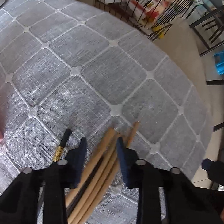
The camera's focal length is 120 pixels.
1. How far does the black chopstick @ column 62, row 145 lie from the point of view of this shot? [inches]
I'd estimate 4.6 in.
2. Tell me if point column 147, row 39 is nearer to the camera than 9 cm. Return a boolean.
false
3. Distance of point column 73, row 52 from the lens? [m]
Maybe 0.138 m.
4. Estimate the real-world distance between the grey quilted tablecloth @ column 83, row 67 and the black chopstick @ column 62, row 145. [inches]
They're about 3.8 in apart.
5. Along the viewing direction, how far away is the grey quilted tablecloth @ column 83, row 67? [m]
That's 0.138 m.
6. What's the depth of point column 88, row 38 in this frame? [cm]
Around 14.6 cm.
